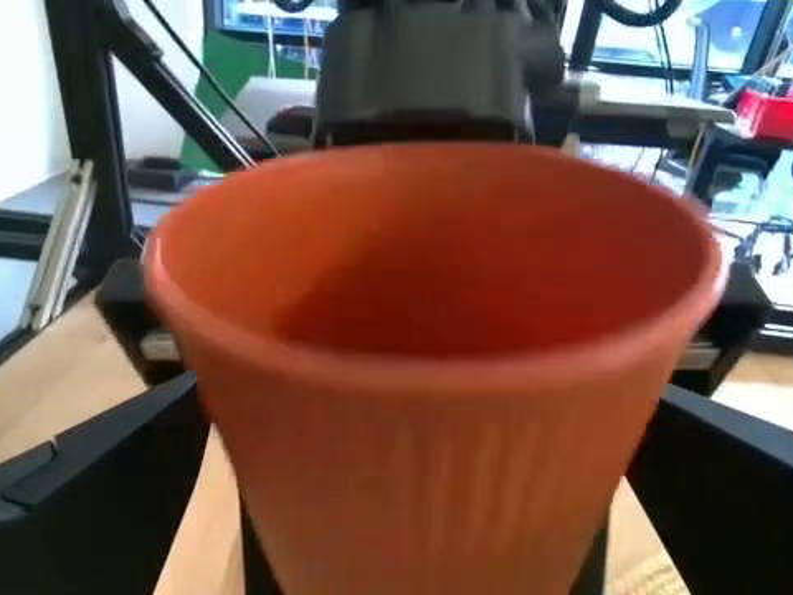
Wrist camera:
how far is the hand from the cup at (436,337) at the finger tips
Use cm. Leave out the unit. 1.1
